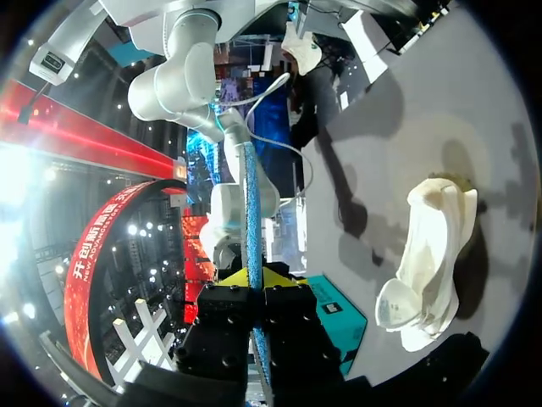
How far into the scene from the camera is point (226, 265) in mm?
326

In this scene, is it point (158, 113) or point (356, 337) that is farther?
point (356, 337)

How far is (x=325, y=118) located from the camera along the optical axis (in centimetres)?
212.8

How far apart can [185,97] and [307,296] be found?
0.348m

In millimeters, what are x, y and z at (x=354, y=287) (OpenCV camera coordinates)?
(275, 261, 457)

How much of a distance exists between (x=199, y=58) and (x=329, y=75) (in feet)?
7.392

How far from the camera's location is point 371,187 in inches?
15.40

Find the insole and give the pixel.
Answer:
(251, 213)

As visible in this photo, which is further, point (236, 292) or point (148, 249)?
point (148, 249)

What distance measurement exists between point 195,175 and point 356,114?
2085 millimetres

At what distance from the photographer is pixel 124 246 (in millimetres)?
3809

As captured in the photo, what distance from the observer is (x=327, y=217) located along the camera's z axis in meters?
0.683

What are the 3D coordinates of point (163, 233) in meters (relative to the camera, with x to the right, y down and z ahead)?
(-3.726, 1.122, 5.748)

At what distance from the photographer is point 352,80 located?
4.398 feet

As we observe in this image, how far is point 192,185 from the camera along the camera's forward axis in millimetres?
2173

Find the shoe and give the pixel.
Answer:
(432, 255)

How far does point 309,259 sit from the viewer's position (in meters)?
0.928

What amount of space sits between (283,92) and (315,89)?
1.802ft

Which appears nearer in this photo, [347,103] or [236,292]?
[236,292]
